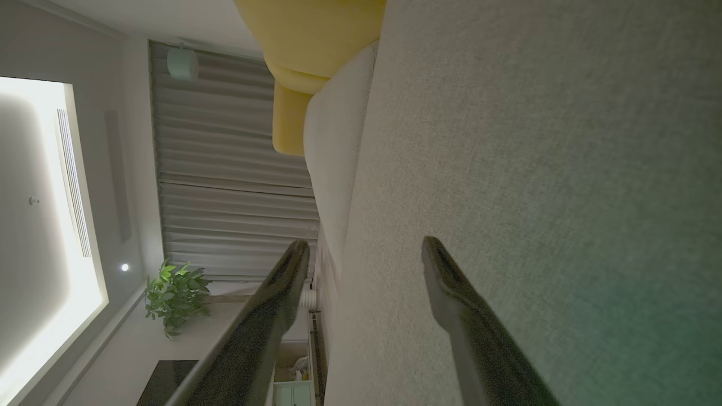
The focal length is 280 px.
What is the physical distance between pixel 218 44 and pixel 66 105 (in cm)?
136.9

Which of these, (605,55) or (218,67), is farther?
(218,67)

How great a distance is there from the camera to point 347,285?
0.384 meters

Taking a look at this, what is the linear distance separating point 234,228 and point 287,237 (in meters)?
0.702

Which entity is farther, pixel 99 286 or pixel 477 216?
pixel 99 286

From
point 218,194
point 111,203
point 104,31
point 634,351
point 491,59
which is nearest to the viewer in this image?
point 634,351

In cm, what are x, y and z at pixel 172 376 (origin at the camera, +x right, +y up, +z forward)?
(-169.6, -136.1, 245.1)

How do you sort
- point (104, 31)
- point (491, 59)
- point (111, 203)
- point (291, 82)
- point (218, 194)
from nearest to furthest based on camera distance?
1. point (491, 59)
2. point (291, 82)
3. point (104, 31)
4. point (111, 203)
5. point (218, 194)

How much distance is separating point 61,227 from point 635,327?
3.341 m

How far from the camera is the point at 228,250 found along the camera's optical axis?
386.2 cm

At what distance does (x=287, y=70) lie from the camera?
4.819 feet

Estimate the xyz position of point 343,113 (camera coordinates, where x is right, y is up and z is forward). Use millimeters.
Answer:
(-44, 273, 673)

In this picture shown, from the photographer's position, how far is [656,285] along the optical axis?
81 mm

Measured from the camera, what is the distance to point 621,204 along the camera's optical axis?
9.0 centimetres

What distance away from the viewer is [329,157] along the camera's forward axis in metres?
0.775

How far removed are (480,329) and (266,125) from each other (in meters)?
3.756

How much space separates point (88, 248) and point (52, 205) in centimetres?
54.5

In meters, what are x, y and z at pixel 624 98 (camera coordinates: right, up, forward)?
(0.086, 0.042, 0.088)

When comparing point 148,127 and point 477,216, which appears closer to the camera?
point 477,216

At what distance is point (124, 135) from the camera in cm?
300.2

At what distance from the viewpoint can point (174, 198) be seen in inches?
136.92

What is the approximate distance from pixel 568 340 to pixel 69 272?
345.7cm

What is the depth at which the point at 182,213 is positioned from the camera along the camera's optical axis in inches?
140.22
